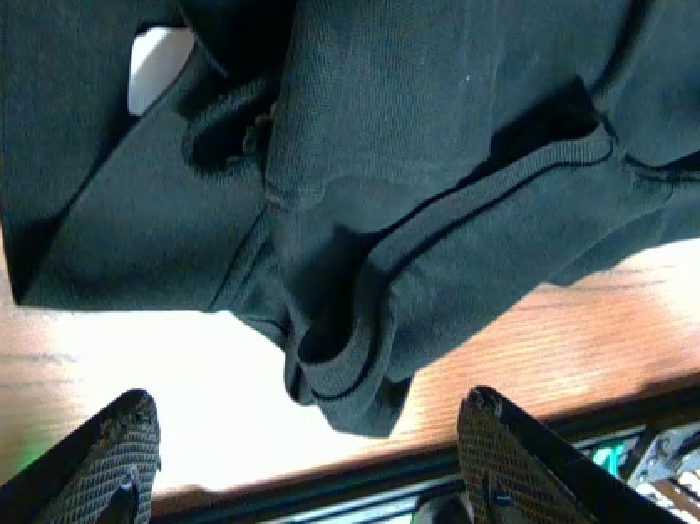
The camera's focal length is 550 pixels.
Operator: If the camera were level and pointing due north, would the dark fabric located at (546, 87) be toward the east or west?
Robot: east
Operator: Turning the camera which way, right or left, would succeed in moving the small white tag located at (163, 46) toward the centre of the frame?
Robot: left
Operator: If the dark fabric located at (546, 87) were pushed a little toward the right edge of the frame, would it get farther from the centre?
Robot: yes
